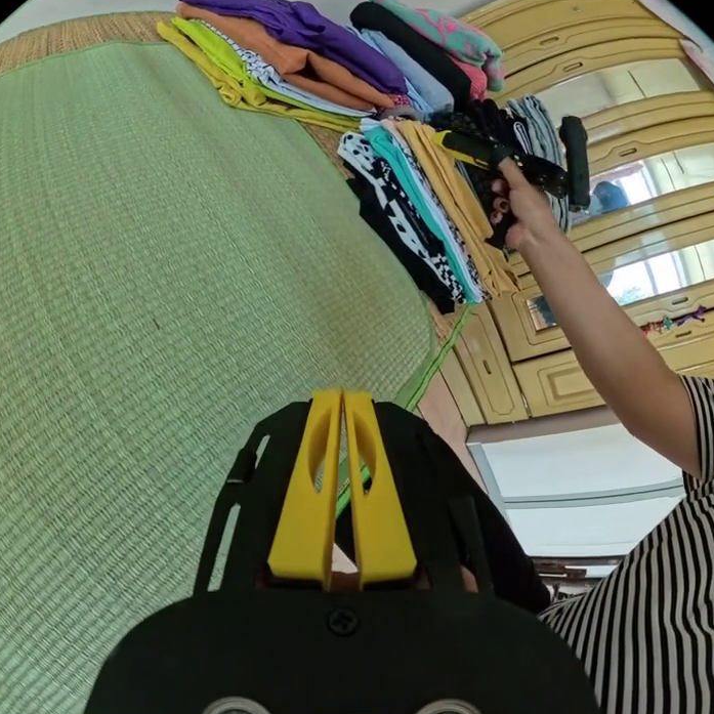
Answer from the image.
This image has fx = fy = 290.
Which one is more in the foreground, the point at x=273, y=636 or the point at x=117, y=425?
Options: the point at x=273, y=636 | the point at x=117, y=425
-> the point at x=273, y=636
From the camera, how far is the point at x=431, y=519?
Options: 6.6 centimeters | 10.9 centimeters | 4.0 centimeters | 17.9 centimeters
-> 6.6 centimeters
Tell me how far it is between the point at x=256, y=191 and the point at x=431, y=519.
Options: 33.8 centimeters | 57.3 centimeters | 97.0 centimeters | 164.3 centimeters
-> 33.8 centimeters
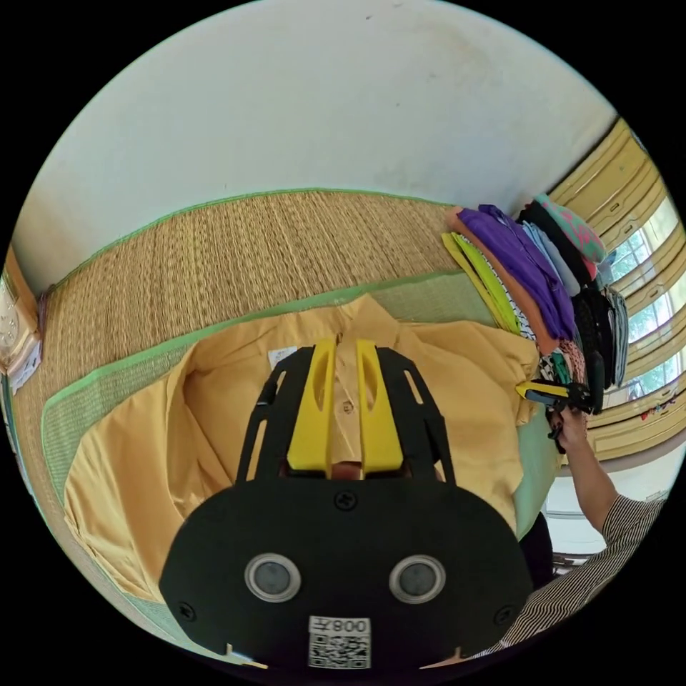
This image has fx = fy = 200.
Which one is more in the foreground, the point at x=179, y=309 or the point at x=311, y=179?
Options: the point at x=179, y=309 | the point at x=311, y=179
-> the point at x=179, y=309
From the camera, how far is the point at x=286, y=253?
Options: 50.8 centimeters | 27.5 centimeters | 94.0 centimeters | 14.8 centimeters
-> 27.5 centimeters
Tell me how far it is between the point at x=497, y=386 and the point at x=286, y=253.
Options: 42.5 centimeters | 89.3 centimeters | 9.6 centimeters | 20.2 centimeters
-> 42.5 centimeters
